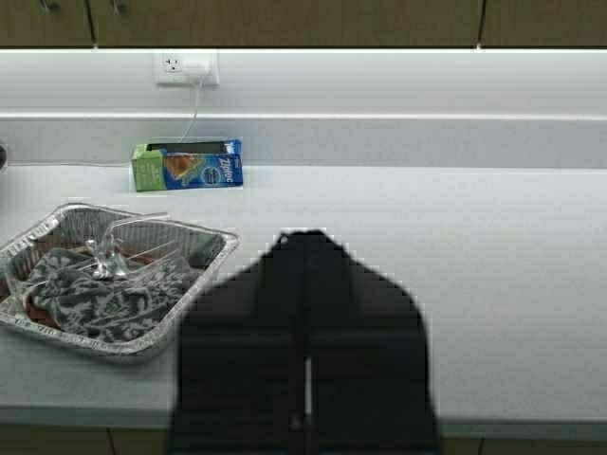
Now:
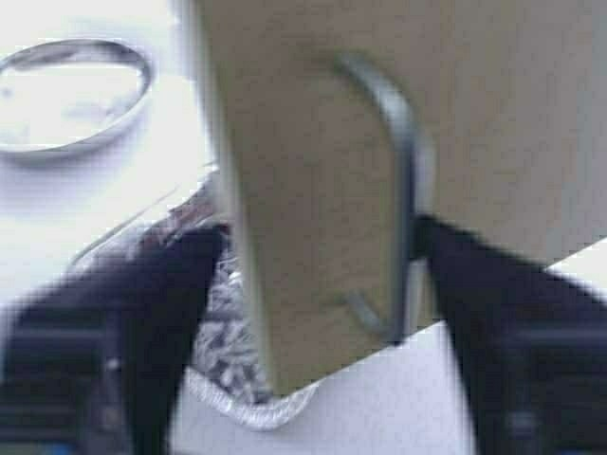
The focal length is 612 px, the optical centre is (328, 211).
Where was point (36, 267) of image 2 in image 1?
out of view
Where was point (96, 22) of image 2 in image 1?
out of view
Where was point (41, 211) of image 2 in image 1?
out of view
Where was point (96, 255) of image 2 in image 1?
out of view
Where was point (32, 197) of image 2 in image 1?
out of view
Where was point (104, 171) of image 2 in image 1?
out of view
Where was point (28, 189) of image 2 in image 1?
out of view
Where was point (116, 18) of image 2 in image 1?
out of view
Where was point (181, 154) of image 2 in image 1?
[37, 216]
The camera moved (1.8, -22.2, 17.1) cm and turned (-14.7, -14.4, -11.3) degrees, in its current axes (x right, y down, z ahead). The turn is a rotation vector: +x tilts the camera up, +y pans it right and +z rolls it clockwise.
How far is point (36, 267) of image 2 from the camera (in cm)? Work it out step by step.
Match in image 1: out of view, so can't triangulate
Depth ~ 65.8 cm
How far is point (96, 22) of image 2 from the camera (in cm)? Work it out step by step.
Match in image 1: out of view, so can't triangulate
Depth ~ 89.1 cm
